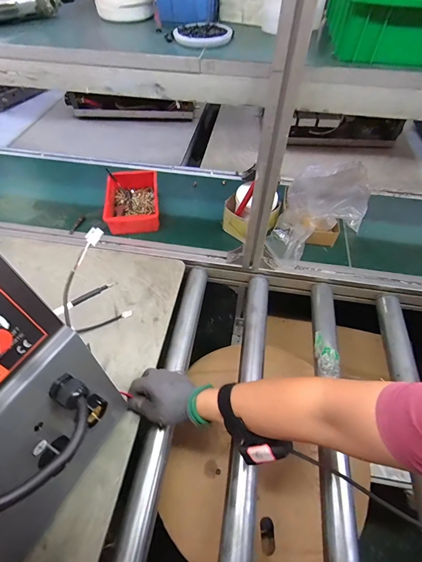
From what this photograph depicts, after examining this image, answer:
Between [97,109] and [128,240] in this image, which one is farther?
[97,109]

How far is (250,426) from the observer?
1.258 feet

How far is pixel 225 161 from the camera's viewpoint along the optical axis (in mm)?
1008

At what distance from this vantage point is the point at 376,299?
0.713 m

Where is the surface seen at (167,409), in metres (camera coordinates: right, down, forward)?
(-0.064, 0.189, 0.442)

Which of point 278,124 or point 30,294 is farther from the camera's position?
point 278,124

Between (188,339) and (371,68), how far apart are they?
53.3 centimetres

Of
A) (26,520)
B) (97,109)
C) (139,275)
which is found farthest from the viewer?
(97,109)

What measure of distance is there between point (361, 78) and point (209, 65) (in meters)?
0.211

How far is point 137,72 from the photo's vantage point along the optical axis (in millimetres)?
447

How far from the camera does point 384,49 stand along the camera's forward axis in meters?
0.391

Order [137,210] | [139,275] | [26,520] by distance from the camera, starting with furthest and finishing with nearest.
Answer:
[137,210]
[139,275]
[26,520]

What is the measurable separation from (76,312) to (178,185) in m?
0.474

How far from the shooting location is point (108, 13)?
0.517m

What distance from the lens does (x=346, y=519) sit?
0.440 m

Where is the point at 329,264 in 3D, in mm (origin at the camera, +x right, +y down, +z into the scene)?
(281, -39, 708)

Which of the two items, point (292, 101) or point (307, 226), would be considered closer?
point (292, 101)

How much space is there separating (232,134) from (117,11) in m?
0.597

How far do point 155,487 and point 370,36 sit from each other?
0.703 meters

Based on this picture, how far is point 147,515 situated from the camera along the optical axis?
0.452m

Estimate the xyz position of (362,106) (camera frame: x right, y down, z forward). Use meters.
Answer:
(0.221, -0.255, 0.437)

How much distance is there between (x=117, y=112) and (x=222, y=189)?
1.915 feet

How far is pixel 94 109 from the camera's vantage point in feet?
3.636
